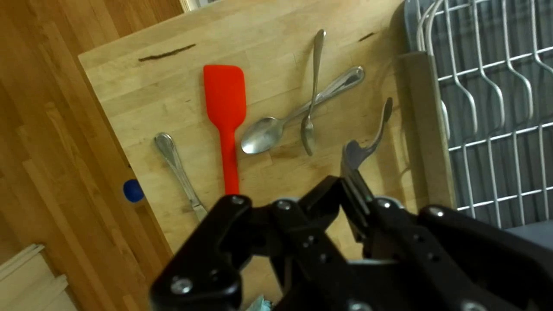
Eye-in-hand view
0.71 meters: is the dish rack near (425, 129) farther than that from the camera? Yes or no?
No.
